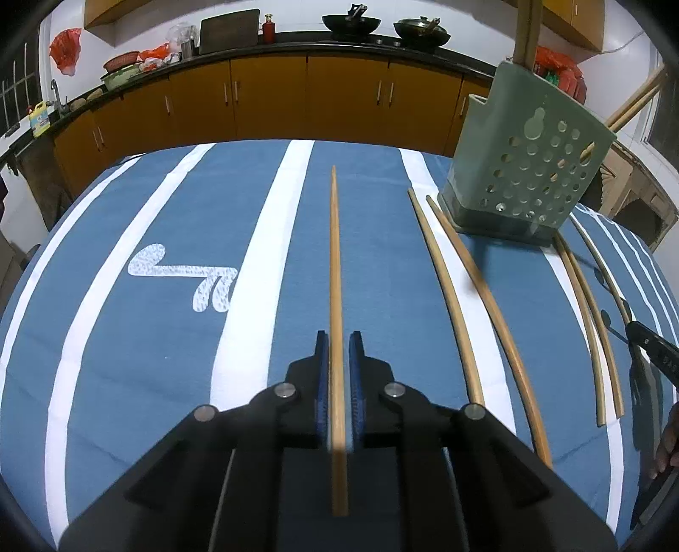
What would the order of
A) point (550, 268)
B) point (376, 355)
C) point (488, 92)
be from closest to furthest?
point (376, 355) < point (550, 268) < point (488, 92)

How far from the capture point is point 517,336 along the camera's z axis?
138mm

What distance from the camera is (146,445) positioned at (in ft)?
0.27

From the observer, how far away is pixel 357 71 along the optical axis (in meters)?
0.93

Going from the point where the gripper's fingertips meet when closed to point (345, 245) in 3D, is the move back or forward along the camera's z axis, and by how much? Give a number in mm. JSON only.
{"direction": "forward", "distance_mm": 46}

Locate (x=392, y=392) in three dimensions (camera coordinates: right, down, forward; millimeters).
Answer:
(17, 37, 76)

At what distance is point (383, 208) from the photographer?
20.8cm

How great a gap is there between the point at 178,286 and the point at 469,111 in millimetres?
243

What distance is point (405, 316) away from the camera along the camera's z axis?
144 mm

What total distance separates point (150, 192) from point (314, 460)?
27.9 cm

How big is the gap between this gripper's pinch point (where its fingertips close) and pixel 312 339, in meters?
0.01

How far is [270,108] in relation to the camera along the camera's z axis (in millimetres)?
1075

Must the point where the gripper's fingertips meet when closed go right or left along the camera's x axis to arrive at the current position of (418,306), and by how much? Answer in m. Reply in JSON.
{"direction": "right", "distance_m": 0.047}

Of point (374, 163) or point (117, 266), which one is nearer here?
point (117, 266)

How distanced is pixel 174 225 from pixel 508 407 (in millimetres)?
265

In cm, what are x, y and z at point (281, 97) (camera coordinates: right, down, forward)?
(-27.8, -87.5, 103.2)

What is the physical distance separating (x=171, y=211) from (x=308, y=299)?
0.15m

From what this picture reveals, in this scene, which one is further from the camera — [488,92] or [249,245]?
[488,92]

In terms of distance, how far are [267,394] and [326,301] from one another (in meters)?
0.08

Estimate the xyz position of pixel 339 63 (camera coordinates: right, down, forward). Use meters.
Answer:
(0.002, -0.977, 0.901)

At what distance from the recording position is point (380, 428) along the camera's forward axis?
2.57 inches

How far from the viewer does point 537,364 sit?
12.4 centimetres

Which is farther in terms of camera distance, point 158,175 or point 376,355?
point 158,175

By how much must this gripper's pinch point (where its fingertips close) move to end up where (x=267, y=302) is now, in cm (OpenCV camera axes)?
(-4.0, -2.0, 1.3)

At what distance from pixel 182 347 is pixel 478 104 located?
0.25 metres

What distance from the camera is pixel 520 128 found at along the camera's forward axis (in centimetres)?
12.0

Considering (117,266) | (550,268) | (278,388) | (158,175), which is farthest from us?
(158,175)
